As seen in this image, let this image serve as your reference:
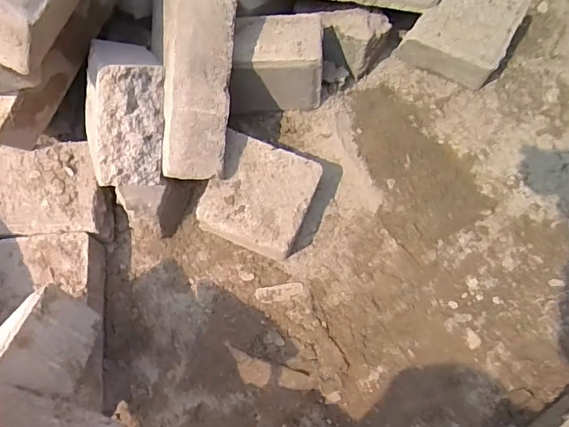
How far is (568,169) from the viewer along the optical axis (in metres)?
0.565

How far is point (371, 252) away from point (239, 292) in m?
0.156

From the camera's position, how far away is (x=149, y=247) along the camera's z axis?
55.2cm

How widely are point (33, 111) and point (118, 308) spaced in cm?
23.1

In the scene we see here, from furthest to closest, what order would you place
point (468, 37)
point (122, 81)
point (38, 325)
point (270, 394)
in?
1. point (468, 37)
2. point (270, 394)
3. point (122, 81)
4. point (38, 325)

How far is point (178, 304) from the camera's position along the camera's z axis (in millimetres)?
535

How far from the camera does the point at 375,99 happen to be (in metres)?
0.605

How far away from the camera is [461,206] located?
0.564 m

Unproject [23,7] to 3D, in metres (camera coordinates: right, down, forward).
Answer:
(-0.186, -0.147, 0.336)

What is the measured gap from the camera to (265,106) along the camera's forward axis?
59.8 cm

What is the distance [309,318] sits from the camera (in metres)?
0.522

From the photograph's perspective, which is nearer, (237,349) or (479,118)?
(237,349)

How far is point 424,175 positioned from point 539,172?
127 mm

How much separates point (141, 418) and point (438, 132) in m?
0.471

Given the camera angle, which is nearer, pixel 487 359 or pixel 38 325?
pixel 38 325

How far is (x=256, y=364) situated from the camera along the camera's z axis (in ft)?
1.684

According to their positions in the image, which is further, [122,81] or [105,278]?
[105,278]

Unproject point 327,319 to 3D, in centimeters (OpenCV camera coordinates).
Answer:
(4.7, 11.7, 52.7)

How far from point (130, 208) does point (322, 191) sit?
219 millimetres

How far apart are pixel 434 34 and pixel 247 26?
211 millimetres

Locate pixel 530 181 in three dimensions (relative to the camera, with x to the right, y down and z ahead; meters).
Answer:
(0.279, -0.036, 0.566)

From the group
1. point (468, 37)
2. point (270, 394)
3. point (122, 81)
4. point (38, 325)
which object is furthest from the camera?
point (468, 37)

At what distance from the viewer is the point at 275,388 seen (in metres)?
0.502
